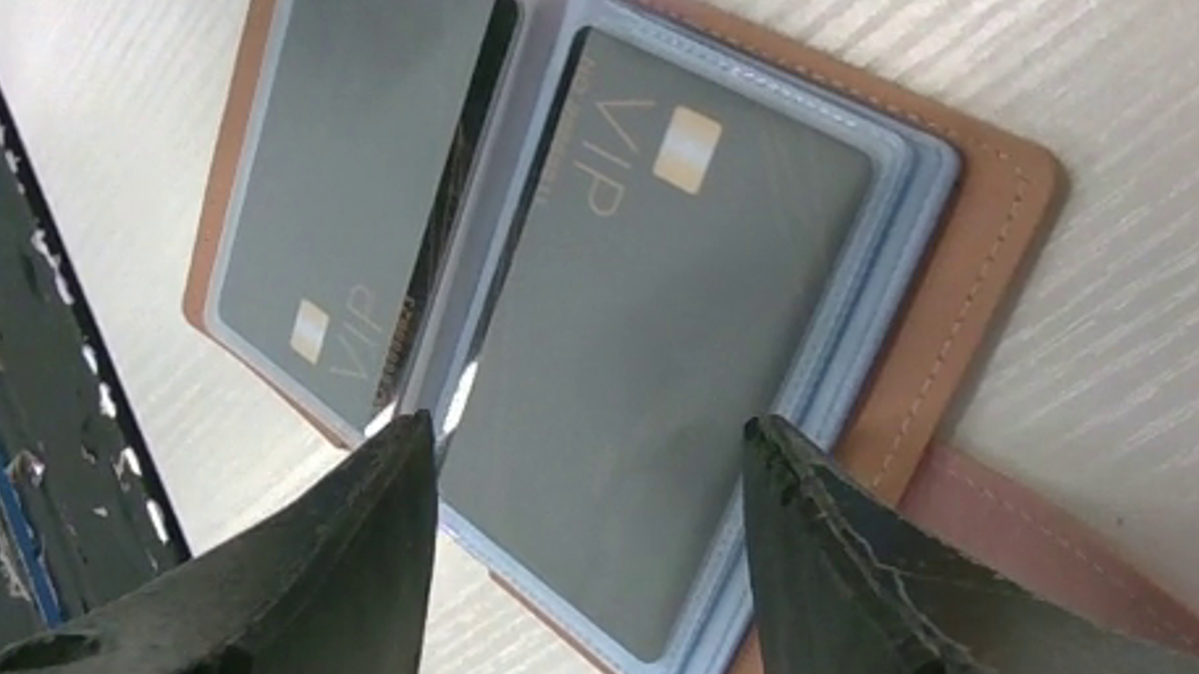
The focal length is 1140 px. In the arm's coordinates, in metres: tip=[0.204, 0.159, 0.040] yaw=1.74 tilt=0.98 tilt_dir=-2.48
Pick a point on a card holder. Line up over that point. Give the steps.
Card holder: at (885, 226)
Where the gripper would land: (683, 411)
Gap right in the picture ≈ 0.030 m
Gap up in the picture ≈ 0.027 m
Picture right, in the arm's axes = (cos(yaw), sin(yaw)) = (cos(1.74), sin(1.74)) = (-0.168, 0.986)
Picture up, in the arm's axes = (-sin(yaw), cos(yaw)) = (-0.986, -0.168)
Move = gap right × picture right + gap up × picture up = 0.030 × (-0.168, 0.986) + 0.027 × (-0.986, -0.168) = (-0.032, 0.025) m
New position = tip + move = (0.204, 0.159) + (-0.032, 0.025) = (0.172, 0.184) m
Distance to move = √((-0.032)² + 0.025²) = 0.041 m
Lined up before moving (within 0.02 m)? 0.041 ≥ 0.02, so no
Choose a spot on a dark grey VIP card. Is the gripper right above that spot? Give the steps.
Dark grey VIP card: at (691, 213)
Where the gripper would land: (683, 411)
Gap right in the picture ≈ 0.001 m
Gap up in the picture ≈ 0.029 m
Picture right, in the arm's axes = (cos(yaw), sin(yaw)) = (cos(1.74), sin(1.74)) = (-0.168, 0.986)
Picture up, in the arm's axes = (-sin(yaw), cos(yaw)) = (-0.986, -0.168)
Move = gap right × picture right + gap up × picture up = 0.001 × (-0.168, 0.986) + 0.029 × (-0.986, -0.168) = (-0.029, -0.004) m
New position = tip + move = (0.204, 0.159) + (-0.029, -0.004) = (0.175, 0.155) m
Distance to move = √((-0.029)² + (-0.004)²) = 0.029 m
Lined up (within 0.02 m)? 0.029 ≥ 0.02, so no
